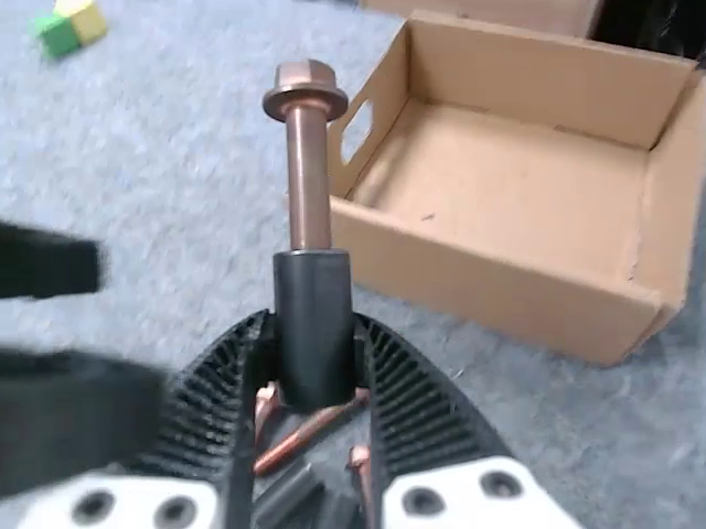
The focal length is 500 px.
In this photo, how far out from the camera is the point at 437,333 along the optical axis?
0.273m

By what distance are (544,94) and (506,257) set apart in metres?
0.177

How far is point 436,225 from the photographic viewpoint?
314 mm

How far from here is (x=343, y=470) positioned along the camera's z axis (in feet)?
0.785

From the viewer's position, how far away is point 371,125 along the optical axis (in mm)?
340

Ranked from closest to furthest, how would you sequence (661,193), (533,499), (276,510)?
(533,499)
(276,510)
(661,193)

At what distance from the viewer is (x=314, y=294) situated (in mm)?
123

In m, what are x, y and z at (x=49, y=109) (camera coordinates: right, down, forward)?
(-0.273, -0.137, 0.463)

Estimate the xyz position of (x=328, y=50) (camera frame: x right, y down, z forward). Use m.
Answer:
(-0.016, -0.186, 0.449)

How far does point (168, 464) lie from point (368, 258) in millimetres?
197

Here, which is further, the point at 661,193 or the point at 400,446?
the point at 661,193

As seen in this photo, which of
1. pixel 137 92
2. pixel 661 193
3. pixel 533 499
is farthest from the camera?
pixel 137 92

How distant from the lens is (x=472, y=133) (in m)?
0.355

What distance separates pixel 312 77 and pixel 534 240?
0.209 meters

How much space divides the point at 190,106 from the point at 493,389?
33.7 centimetres

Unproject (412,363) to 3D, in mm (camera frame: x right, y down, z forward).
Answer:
(15, 23, 111)

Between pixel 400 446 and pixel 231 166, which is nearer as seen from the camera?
pixel 400 446

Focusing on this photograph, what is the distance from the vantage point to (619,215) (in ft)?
0.981

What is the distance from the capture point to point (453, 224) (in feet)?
1.027

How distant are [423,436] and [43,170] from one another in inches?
16.59

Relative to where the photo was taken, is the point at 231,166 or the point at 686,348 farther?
the point at 231,166

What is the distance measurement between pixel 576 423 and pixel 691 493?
0.172 feet

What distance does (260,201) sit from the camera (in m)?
0.347
